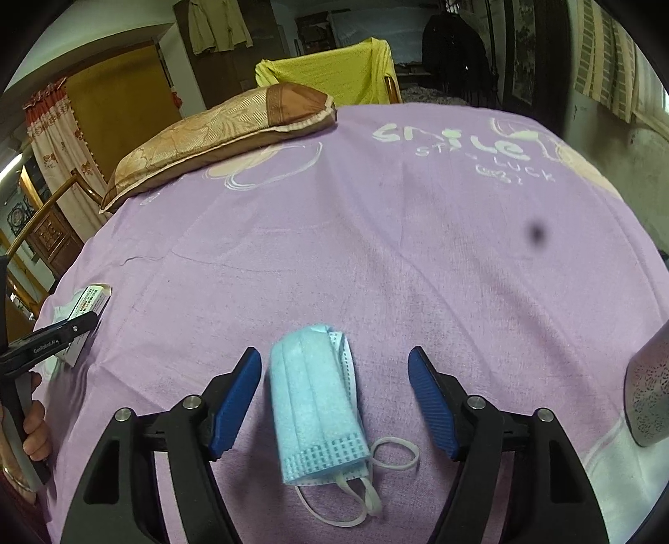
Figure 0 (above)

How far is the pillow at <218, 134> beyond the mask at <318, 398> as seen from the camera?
About 28.3 centimeters
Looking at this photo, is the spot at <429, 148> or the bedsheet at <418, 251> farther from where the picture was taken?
The spot at <429, 148>
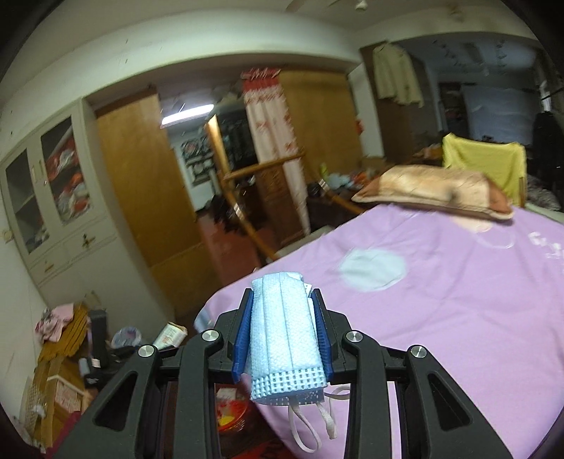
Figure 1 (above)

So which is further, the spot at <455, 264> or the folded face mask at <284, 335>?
The spot at <455, 264>
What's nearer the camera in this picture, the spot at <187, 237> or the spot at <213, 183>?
The spot at <187, 237>
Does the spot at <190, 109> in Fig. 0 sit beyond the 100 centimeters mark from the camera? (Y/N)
Y
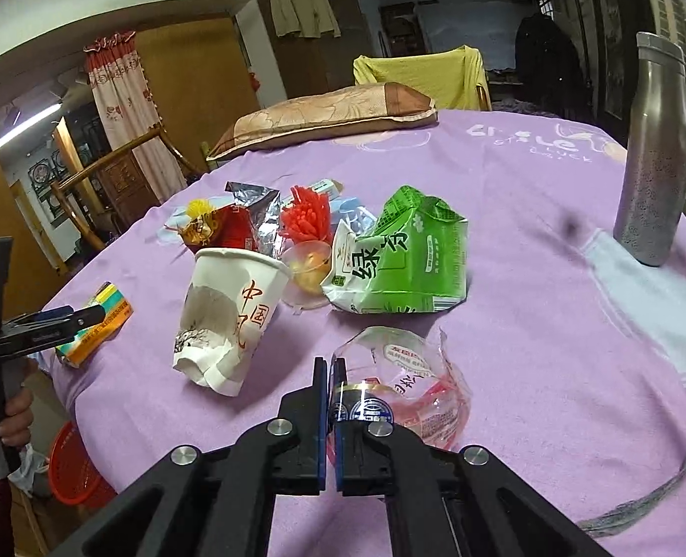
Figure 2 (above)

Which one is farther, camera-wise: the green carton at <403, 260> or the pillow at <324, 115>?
The pillow
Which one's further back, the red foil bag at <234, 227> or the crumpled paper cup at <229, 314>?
The red foil bag
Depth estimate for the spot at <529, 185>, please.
About 31.6 centimeters
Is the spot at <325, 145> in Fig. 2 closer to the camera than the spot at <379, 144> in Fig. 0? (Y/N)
N
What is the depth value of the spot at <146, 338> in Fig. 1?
About 123.8 centimeters
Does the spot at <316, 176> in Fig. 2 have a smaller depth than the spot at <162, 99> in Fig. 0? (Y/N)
Y
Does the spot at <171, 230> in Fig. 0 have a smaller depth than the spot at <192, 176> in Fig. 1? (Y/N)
Y
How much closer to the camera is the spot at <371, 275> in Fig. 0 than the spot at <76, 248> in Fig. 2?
313.3 centimeters
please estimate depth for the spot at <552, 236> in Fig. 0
About 15.3 centimeters
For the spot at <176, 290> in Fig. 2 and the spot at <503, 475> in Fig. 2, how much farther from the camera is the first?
About 23.9 centimeters
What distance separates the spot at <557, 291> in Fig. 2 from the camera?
About 18.8 centimeters
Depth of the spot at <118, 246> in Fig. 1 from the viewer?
About 103.9 centimeters
